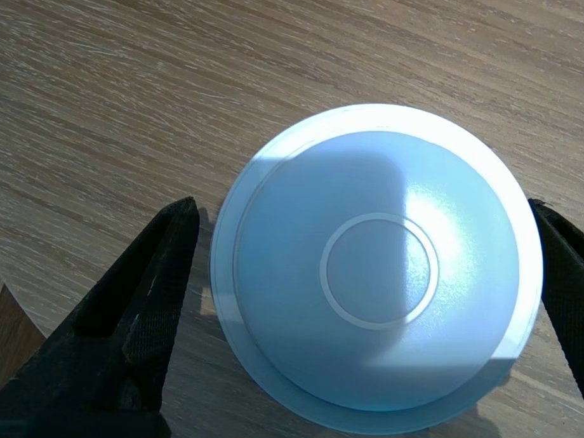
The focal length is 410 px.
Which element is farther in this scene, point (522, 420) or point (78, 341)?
point (522, 420)

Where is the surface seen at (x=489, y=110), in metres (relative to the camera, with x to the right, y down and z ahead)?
(0.072, -0.040, 0.146)

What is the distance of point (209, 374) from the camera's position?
0.151 metres

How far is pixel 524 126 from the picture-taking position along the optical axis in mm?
145

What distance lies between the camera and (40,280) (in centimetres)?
15.7

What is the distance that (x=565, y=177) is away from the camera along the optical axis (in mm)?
143

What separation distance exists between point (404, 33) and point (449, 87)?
0.087 feet

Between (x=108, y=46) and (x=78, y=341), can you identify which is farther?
(x=108, y=46)

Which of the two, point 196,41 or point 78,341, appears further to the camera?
point 196,41

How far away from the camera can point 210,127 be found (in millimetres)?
154

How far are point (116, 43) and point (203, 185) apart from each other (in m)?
0.065

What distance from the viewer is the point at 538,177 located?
0.472 feet

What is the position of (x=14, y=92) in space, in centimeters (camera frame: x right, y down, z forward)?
(-10.8, -4.9, 16.2)

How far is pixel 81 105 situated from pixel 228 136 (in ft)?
0.192

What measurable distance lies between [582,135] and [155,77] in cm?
15.9

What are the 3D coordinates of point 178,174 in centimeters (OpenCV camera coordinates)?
(-4.2, -1.6, 15.4)

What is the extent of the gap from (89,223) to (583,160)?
0.183m

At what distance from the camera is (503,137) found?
145mm

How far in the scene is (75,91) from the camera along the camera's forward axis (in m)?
0.159

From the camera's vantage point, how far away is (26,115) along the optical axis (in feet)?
0.527
